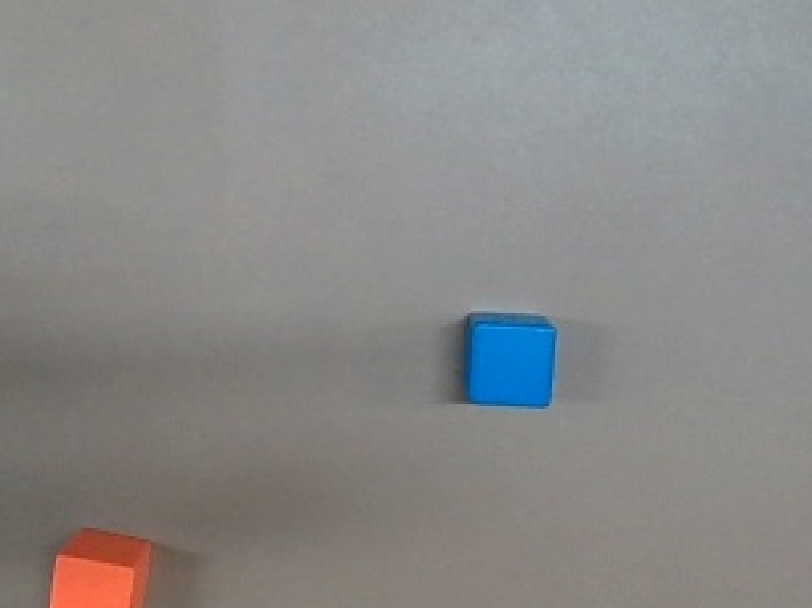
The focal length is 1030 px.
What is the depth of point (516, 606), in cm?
69.1
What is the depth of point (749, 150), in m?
0.631
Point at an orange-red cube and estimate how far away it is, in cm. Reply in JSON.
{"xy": [99, 585], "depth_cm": 64.1}
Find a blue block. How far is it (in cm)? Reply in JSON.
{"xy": [508, 362], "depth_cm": 60.9}
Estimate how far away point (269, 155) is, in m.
0.636
